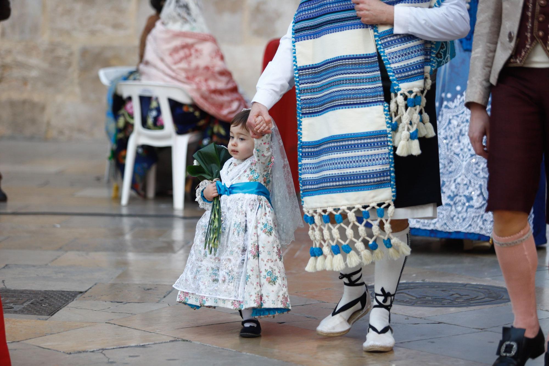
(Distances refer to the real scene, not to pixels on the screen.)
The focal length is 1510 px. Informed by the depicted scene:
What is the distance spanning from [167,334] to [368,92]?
1294 millimetres

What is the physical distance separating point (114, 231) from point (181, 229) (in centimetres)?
53

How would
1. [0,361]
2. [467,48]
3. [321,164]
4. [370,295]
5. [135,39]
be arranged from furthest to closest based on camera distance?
[135,39] > [467,48] > [370,295] > [321,164] > [0,361]

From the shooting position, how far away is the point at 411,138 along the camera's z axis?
5109 mm

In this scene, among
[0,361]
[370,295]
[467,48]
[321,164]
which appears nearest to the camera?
[0,361]

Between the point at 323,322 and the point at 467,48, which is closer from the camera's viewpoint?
the point at 323,322

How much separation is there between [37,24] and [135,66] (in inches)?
135

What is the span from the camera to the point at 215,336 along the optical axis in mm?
5727

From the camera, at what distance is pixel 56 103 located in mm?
21391

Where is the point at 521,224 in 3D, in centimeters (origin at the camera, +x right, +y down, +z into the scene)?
(77, 13, 470)

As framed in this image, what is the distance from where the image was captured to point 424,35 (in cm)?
512

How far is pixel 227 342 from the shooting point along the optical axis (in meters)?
5.55

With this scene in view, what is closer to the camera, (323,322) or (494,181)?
(494,181)

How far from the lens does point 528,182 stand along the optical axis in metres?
4.59

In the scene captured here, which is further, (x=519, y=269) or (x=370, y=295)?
(x=370, y=295)

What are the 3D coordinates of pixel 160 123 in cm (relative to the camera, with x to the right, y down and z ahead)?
(-93, -48, 1237)

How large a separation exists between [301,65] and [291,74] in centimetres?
18

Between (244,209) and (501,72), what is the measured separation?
4.64 feet

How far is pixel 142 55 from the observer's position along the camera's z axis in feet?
43.2

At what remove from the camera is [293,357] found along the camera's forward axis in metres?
5.16

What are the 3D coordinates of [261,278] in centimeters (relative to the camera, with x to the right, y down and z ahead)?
(-5, 36, 566)

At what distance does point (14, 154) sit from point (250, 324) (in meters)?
13.5

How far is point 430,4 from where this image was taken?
17.5ft
